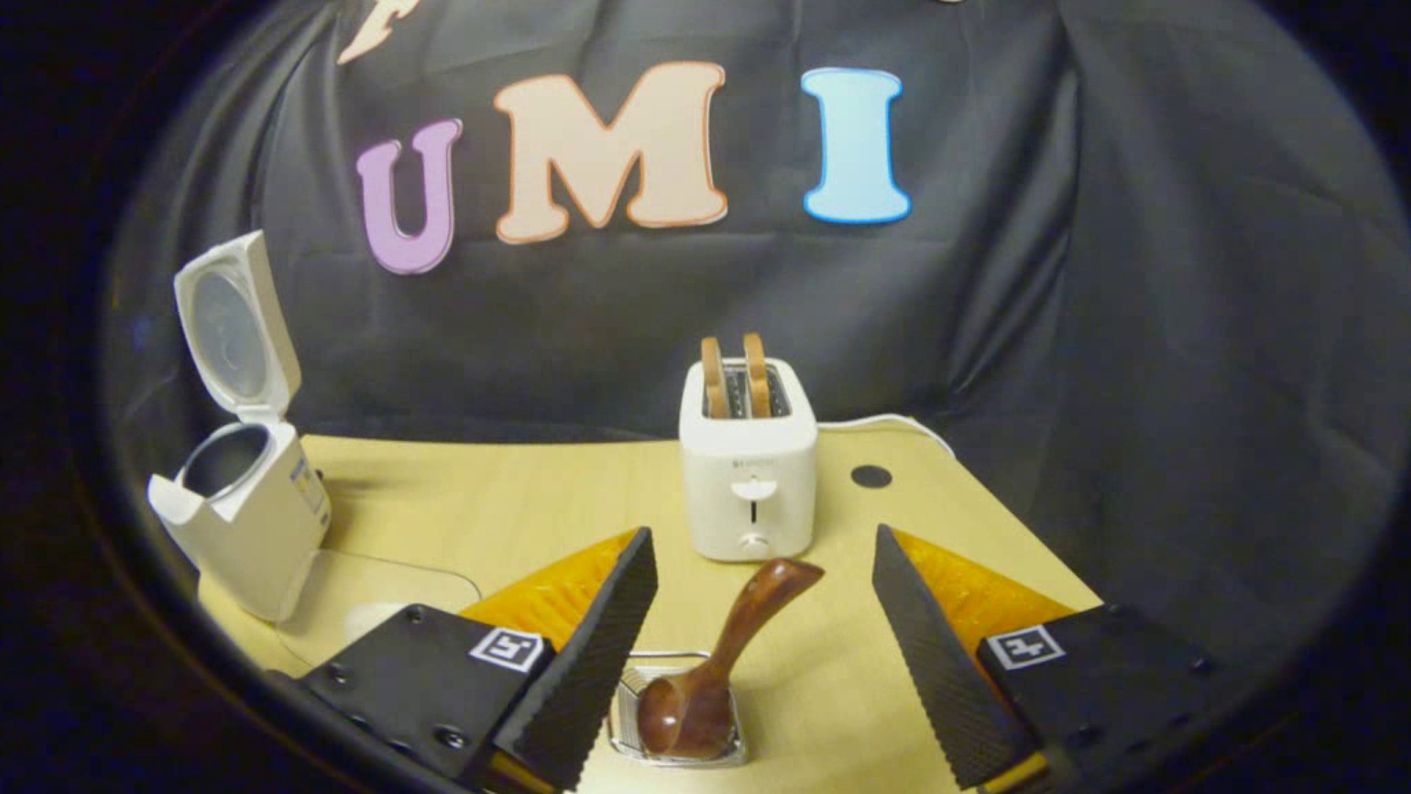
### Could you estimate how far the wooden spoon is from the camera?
From the lens, the wooden spoon is about 188 mm away.

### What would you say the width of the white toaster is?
The white toaster measures 114 mm across.

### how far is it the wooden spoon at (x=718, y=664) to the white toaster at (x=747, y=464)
Straight-line distance, the wooden spoon to the white toaster: 191 mm.

